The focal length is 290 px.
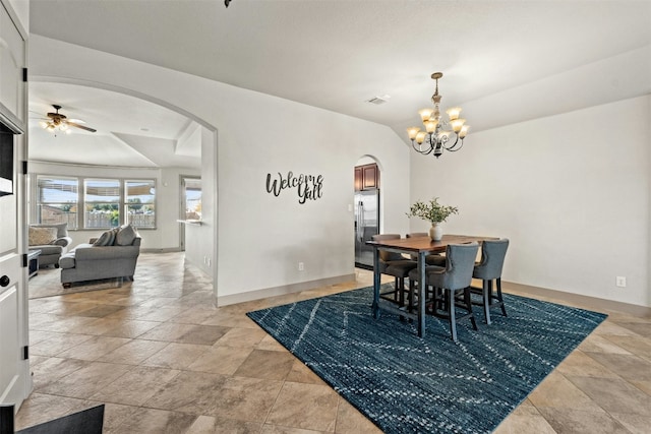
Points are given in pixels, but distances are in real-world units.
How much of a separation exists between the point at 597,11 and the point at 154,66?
409 cm

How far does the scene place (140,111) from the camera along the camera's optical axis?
4.76m

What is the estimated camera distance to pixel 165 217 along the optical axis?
8.37 m

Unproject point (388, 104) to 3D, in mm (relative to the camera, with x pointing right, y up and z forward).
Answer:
(919, 1659, 4281)

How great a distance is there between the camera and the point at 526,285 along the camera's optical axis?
435 cm

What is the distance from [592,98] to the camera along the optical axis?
141 inches

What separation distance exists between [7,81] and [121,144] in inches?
242

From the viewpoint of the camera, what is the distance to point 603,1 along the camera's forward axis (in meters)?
2.17

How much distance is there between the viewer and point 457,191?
5.14m

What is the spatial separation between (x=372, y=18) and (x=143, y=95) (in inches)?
97.7

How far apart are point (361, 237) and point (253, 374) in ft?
13.6

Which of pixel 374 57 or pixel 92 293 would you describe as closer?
pixel 374 57

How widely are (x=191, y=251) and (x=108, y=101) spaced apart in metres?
3.24

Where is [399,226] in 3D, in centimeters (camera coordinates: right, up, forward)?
(144, -18, 567)

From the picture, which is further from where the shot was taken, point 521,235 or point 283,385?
point 521,235

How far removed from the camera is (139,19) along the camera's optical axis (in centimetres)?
242

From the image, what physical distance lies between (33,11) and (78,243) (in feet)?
24.4

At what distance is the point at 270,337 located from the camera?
2.77 metres

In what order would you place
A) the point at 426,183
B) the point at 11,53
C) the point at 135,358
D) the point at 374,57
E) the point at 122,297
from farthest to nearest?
the point at 426,183
the point at 122,297
the point at 374,57
the point at 135,358
the point at 11,53

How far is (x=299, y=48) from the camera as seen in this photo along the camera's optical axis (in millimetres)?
2838

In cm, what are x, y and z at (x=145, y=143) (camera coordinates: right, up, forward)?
(-401, 164, 651)

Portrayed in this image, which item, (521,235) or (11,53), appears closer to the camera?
(11,53)

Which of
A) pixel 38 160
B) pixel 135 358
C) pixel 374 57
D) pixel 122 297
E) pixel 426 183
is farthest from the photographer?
pixel 38 160
